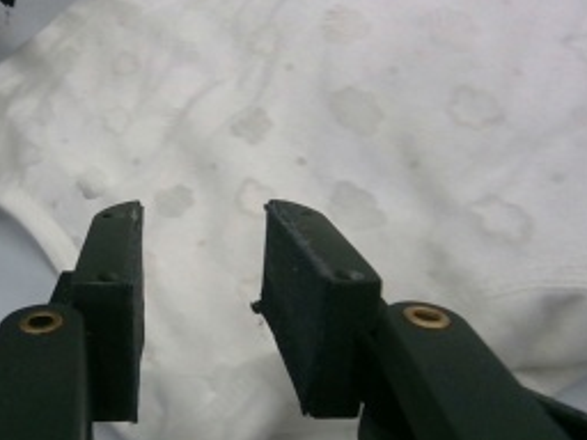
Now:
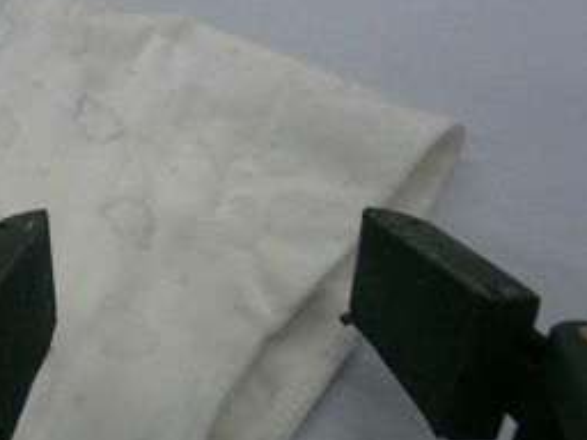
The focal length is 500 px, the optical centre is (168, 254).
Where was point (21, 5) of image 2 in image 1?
out of view
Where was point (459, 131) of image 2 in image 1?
out of view
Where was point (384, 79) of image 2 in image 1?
out of view
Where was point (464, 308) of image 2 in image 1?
on the gripper
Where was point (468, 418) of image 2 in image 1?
on the gripper
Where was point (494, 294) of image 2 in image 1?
on the gripper
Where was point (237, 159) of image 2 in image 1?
out of view
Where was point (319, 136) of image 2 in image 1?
out of view
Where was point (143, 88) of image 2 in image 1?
out of view
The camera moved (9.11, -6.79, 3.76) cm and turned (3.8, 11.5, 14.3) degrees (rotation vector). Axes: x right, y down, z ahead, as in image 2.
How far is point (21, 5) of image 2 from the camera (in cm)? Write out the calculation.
Same point in image 1: out of view, so can't triangulate
Depth by eye ~ 19.0 cm
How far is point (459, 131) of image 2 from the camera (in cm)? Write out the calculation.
Same point in image 1: out of view, so can't triangulate
Depth by eye ~ 12.8 cm
